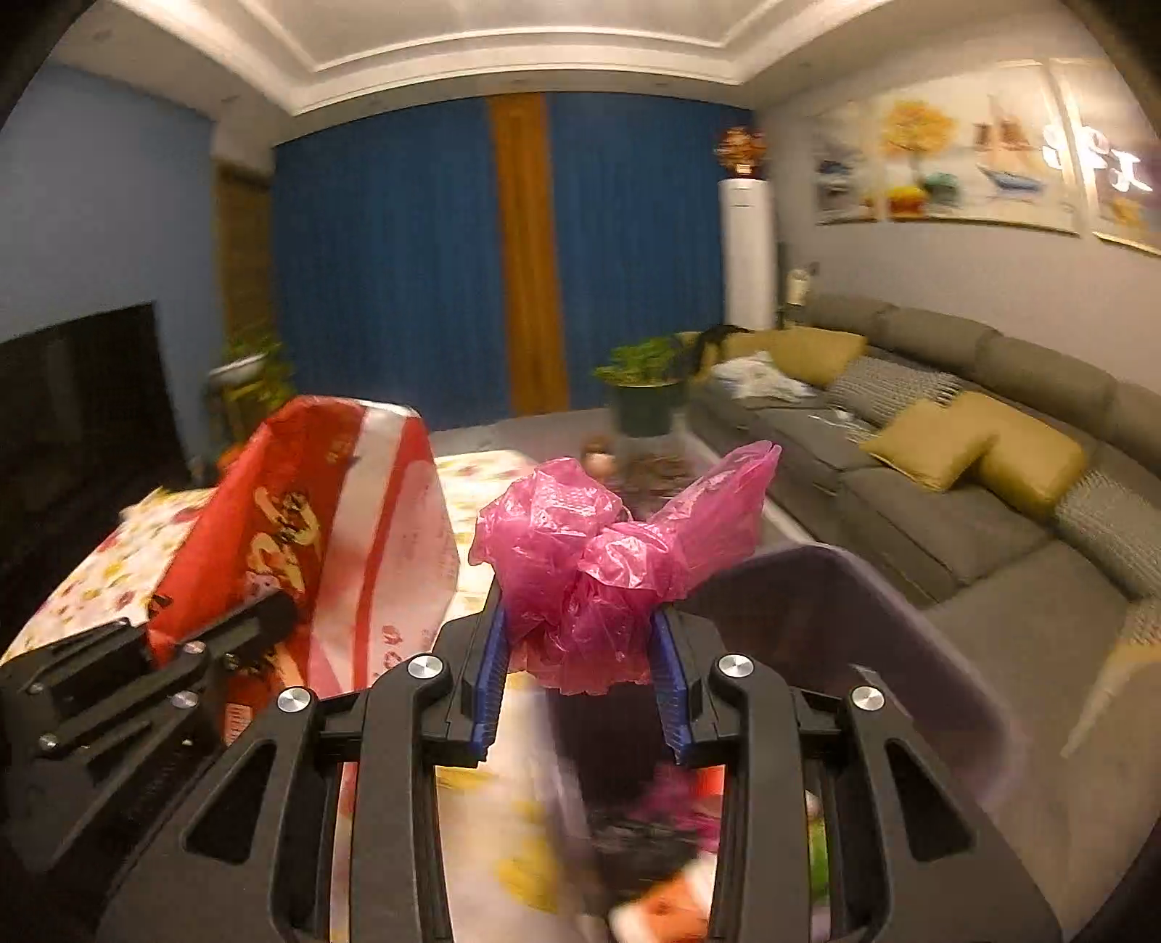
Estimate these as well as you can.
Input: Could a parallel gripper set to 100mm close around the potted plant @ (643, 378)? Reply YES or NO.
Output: NO
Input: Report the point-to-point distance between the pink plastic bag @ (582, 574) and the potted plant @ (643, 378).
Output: 1208mm
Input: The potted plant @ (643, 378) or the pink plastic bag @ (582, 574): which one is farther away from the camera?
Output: the potted plant
